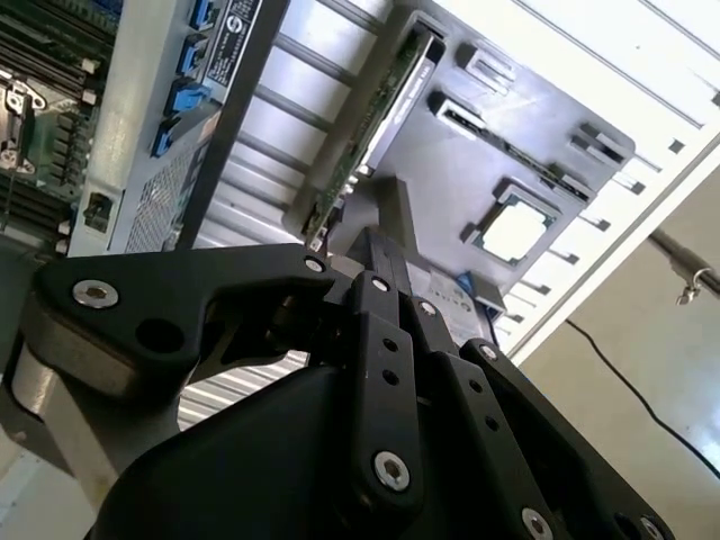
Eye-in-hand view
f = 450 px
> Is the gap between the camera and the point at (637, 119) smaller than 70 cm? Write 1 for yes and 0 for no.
1
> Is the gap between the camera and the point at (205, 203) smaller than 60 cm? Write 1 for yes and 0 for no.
1
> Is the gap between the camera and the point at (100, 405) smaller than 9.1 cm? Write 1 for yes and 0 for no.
1
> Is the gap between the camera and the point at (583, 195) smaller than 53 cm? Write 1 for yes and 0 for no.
1
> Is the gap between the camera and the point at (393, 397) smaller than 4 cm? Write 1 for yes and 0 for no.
0
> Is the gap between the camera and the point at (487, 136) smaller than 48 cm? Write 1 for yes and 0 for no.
1
